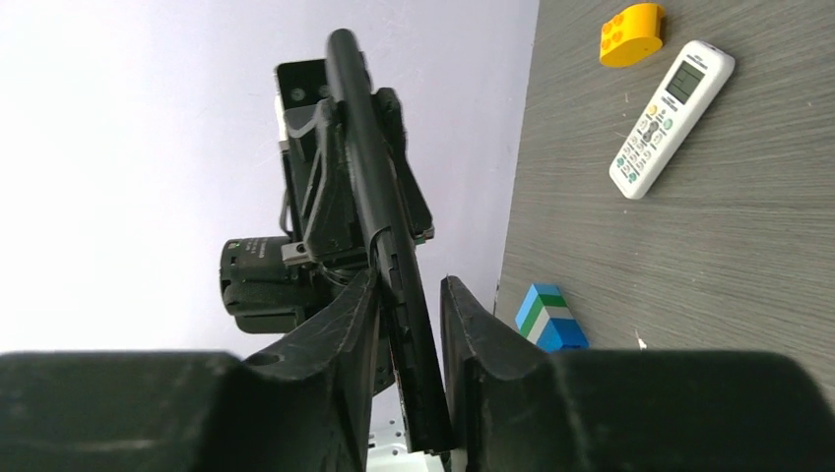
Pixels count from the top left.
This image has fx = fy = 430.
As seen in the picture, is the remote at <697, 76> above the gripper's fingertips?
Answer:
Yes.
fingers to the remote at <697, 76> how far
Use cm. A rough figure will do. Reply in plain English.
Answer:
The distance from the fingertips to the remote at <697, 76> is 31 centimetres.
